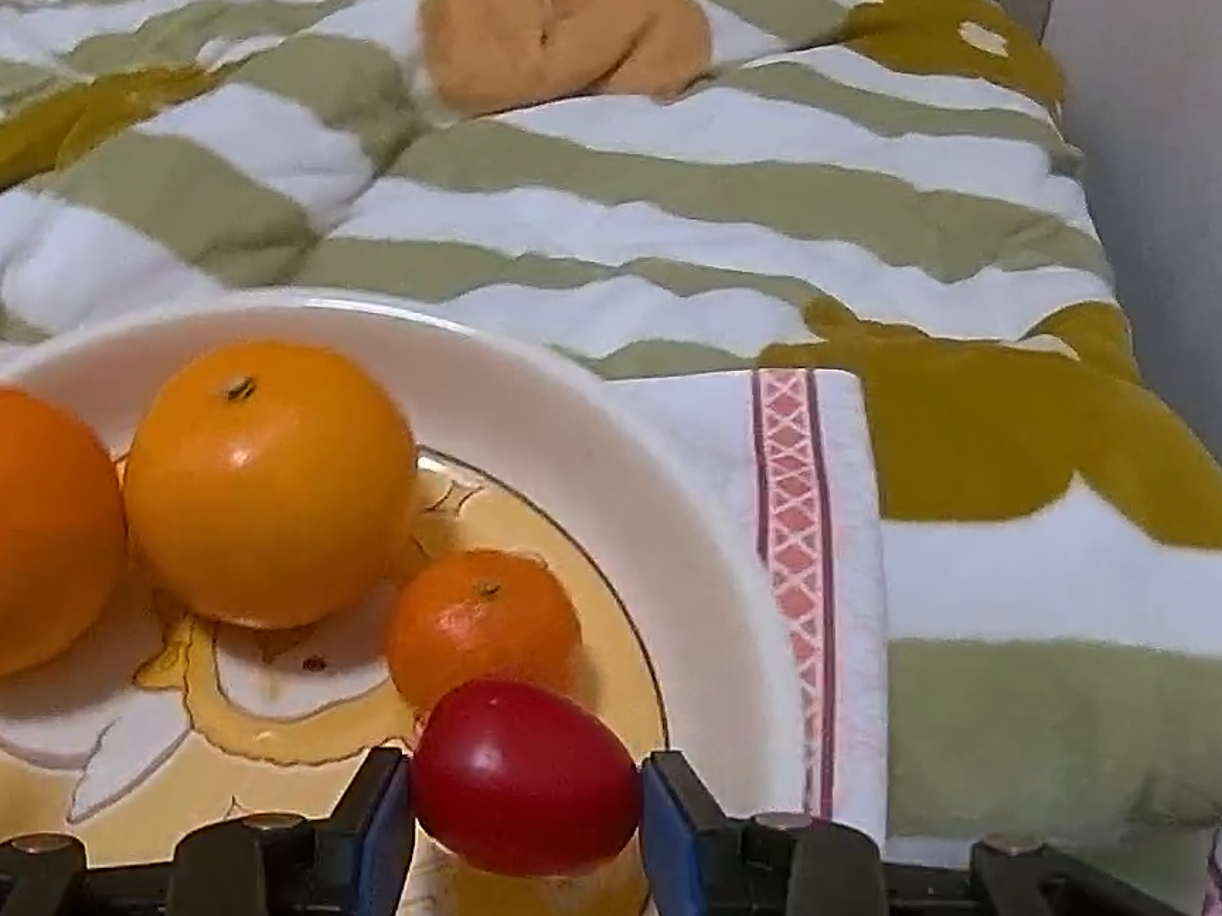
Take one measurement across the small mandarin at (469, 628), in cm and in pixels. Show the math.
Physical size ≈ 3.6 cm
Endpoints: (384, 642), (578, 612)
Size in the image = √((578 - 384)² + (642 - 612)²) = 196 px
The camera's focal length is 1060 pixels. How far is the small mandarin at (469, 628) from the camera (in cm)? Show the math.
Depth = focal length · physical size / size in the image = 1060 · 3.6 / 196 = 19.5 cm
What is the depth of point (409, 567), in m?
0.224
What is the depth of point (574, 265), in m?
0.573
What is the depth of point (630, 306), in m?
0.493
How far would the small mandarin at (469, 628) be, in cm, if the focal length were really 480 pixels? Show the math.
Depth = focal length · physical size / size in the image = 480 · 3.6 / 196 = 8.8 cm
